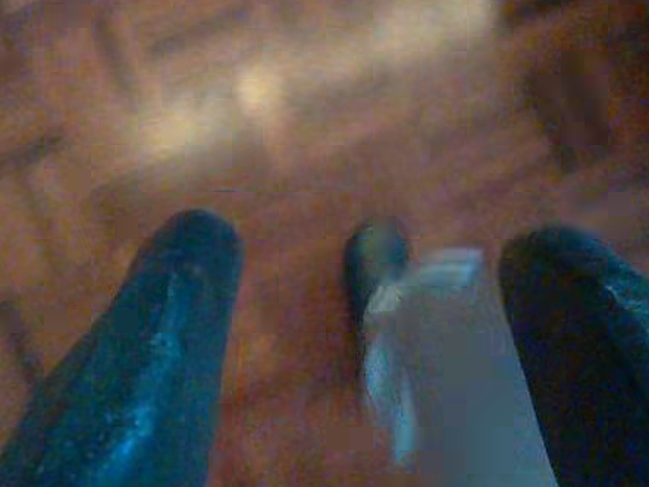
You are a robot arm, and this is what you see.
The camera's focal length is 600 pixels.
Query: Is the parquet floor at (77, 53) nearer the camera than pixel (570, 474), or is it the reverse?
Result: Pixel (570, 474).
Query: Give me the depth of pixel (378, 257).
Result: Approx. 598mm.
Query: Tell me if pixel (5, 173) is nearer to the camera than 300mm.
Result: No.
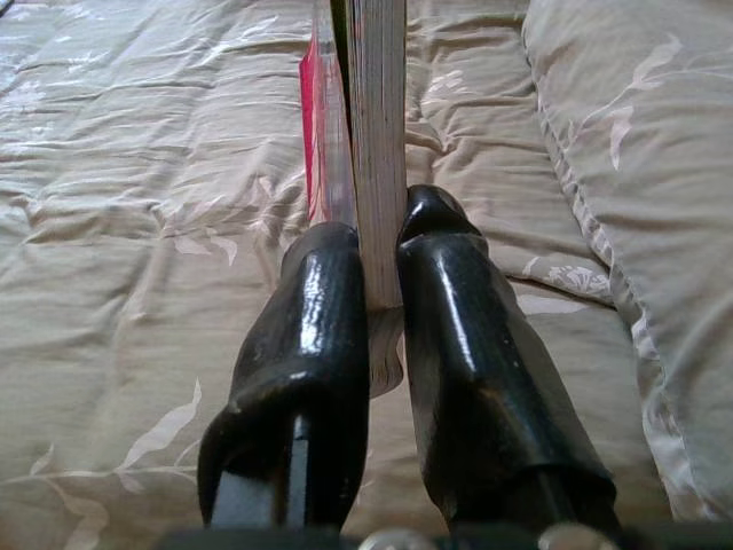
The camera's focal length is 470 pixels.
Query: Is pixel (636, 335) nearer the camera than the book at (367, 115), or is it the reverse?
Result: The book at (367, 115).
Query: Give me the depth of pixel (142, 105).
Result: Approx. 431mm.
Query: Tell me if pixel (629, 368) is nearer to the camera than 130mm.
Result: No.
